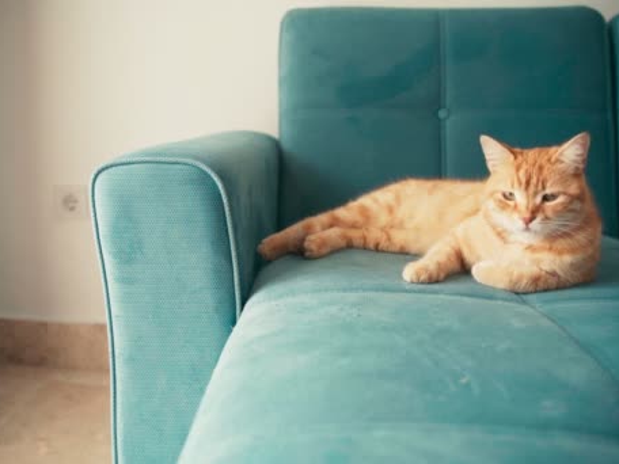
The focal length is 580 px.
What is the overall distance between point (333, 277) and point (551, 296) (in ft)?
1.17

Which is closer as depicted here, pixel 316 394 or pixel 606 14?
pixel 316 394

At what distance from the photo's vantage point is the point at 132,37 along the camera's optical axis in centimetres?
166

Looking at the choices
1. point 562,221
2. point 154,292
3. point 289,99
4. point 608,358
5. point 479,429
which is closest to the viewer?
point 479,429

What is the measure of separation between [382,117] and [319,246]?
0.45m

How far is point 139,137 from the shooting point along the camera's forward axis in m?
1.71

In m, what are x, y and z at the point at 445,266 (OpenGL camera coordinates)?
(0.25, -0.06, -1.06)

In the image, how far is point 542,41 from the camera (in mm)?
1477

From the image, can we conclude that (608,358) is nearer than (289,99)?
Yes

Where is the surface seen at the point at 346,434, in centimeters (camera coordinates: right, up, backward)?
(3, -18, -51)

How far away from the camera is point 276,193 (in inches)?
56.4

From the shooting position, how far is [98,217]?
92 centimetres

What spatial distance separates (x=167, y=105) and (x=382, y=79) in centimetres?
65

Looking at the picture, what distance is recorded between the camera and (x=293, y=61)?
146 cm

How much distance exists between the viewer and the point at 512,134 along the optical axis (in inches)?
57.9

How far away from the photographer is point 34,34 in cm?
165

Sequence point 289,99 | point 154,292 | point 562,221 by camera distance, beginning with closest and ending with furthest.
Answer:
point 154,292
point 562,221
point 289,99

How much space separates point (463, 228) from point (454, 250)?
9 centimetres

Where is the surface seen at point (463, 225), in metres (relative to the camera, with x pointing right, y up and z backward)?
(0.31, 0.01, -1.20)

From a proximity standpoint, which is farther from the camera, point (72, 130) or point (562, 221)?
point (72, 130)

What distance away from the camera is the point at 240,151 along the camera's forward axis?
3.66ft

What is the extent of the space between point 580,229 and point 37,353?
1550 millimetres

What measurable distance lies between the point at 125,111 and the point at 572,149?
122 centimetres
